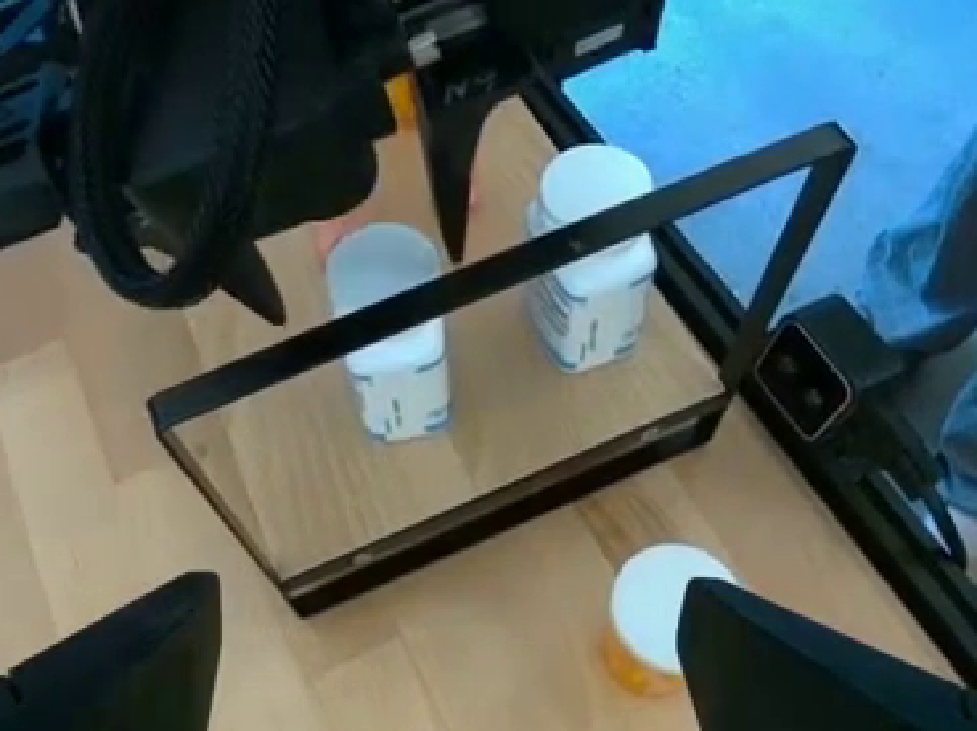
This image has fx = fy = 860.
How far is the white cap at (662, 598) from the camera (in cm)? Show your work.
Actual size ≈ 4.3 cm
Edges: (632, 649), (693, 546)
Size in the image = √((693 − 632)² + (649 − 546)²) = 120 px
Depth = focal length × actual size / size in the image = 860 × 4.3 / 120 = 30.8 cm
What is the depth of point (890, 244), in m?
1.092
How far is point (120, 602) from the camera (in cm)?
39.4
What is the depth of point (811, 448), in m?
0.372
